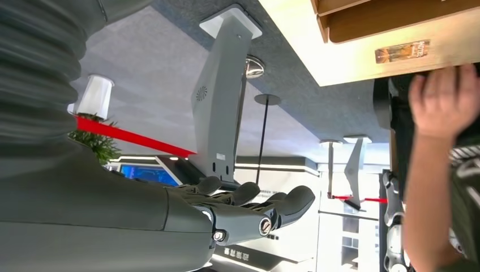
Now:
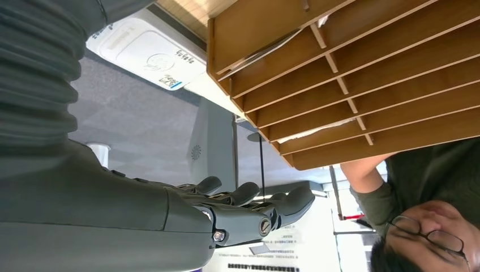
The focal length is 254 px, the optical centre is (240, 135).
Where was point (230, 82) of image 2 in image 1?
out of view
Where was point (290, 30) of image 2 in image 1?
out of view
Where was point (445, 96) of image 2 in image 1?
out of view
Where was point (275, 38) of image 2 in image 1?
out of view
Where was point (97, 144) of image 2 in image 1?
[100, 76]
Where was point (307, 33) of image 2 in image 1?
out of view
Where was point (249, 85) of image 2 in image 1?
out of view
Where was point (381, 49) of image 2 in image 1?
out of view
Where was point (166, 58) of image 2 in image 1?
out of view
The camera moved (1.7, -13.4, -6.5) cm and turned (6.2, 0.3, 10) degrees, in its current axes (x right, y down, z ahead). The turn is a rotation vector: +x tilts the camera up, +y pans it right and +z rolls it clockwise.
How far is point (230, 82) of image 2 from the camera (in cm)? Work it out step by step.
In image 1: out of view, so can't triangulate
Estimated depth ≈ 27.3 cm
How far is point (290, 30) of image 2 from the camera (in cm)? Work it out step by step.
In image 1: out of view, so can't triangulate
Estimated depth ≈ 19.4 cm
